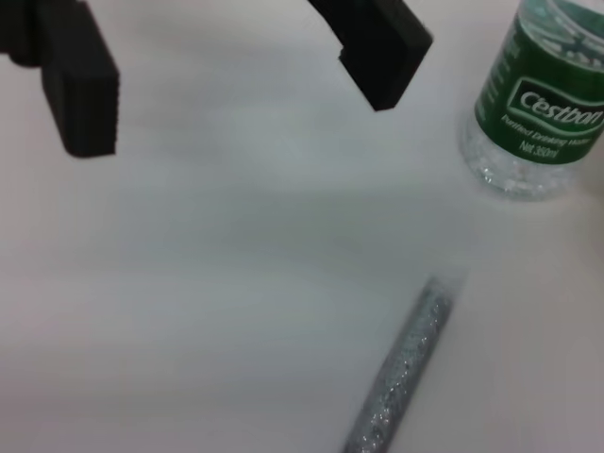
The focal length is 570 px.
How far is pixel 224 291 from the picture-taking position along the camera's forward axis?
23.9 cm

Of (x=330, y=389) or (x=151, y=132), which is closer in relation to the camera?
(x=330, y=389)

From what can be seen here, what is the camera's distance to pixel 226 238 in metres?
0.256

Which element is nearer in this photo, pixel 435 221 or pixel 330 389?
pixel 330 389

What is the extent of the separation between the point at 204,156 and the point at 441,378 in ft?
0.500

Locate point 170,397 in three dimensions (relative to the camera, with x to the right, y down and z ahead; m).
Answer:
(-0.050, 0.062, 0.210)

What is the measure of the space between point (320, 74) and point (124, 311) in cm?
17.9

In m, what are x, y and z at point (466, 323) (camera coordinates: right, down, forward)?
(0.067, 0.040, 0.243)

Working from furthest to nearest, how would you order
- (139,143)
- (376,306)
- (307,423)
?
(139,143)
(376,306)
(307,423)

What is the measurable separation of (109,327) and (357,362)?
0.320 ft

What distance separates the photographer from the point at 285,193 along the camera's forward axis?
0.275 metres

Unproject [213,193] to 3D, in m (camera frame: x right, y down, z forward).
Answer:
(-0.045, -0.016, 0.270)

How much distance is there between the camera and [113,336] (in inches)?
8.75

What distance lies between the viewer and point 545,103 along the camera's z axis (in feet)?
0.795

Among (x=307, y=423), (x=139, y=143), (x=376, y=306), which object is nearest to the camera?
(x=307, y=423)

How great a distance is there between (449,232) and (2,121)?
22.5cm

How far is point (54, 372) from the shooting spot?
8.34 inches

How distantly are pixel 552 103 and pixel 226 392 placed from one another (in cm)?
17.6

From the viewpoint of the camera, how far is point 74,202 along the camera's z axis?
0.259 m

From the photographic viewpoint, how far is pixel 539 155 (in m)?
0.262

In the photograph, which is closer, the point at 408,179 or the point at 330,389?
the point at 330,389

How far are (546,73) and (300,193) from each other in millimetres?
119

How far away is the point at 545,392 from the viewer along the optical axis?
0.228 m
